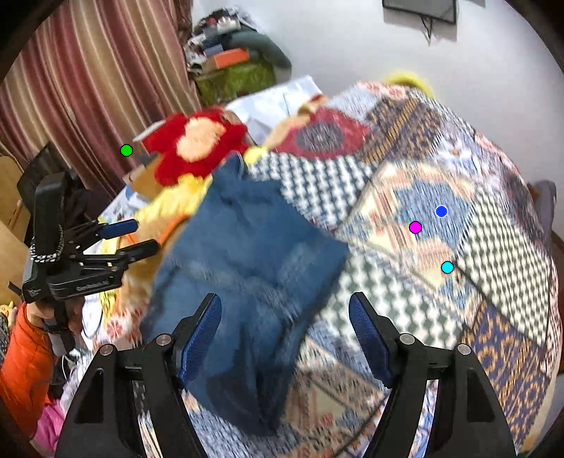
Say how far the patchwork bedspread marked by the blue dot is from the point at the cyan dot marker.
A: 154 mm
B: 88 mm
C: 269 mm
B

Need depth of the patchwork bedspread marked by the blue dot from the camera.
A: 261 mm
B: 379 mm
A

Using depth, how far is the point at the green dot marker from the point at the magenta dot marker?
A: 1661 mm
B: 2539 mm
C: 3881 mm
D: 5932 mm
A

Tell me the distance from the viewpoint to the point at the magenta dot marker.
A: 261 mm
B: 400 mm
A

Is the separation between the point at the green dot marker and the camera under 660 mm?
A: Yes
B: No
B

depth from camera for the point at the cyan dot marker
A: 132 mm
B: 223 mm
B

